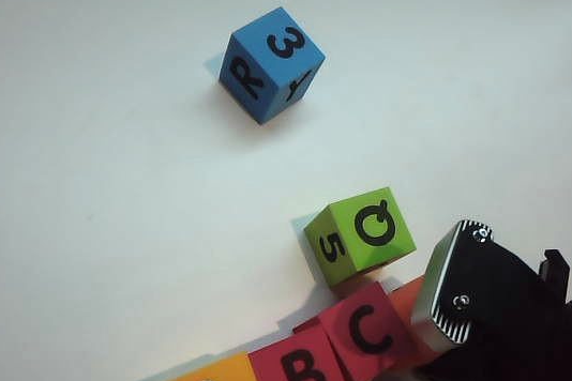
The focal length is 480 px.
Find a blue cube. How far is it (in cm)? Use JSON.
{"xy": [270, 64], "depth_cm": 34.1}
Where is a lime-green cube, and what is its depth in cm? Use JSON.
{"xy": [361, 235], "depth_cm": 32.7}
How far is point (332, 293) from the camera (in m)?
0.36
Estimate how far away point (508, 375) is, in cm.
27.3
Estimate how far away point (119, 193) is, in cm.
32.9
